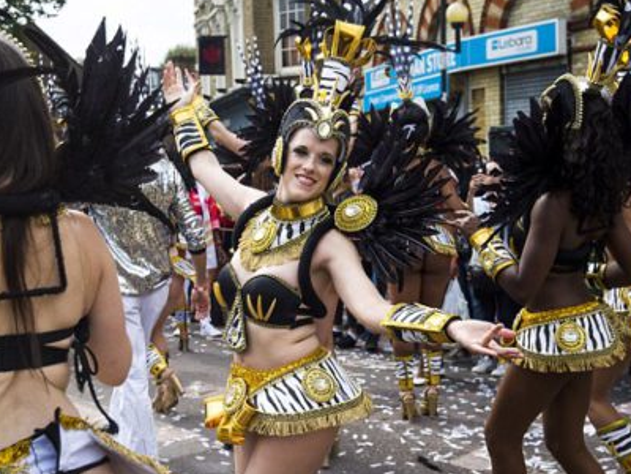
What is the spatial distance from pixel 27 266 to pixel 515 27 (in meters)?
17.6

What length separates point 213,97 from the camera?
3753 centimetres

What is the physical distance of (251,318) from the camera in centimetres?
336

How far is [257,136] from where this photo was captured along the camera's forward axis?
5353mm

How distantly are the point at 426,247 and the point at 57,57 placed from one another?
1668 mm

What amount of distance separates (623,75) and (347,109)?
5.88ft

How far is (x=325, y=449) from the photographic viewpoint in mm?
3186

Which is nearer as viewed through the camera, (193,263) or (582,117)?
(582,117)

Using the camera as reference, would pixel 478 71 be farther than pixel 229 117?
No

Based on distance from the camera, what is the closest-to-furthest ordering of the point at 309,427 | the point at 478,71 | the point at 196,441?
the point at 309,427 < the point at 196,441 < the point at 478,71

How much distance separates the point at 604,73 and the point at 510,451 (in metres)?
2.14

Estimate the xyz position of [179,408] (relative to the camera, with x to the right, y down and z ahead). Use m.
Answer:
(-1.26, 1.58, 7.63)

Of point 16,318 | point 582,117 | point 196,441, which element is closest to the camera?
point 16,318

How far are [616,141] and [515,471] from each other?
63.8 inches

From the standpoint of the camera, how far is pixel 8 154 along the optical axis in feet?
6.40

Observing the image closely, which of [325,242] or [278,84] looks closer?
[325,242]

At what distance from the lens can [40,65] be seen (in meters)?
2.11

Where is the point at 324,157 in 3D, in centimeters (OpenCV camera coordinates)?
(3, -33, 349)

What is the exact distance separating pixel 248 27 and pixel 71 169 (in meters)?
36.3

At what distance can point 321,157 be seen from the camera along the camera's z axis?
3.49 meters

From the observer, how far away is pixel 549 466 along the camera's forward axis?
238 inches

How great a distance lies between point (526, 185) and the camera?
411 cm

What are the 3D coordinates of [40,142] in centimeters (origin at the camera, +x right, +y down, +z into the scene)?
(-68, -23, 201)
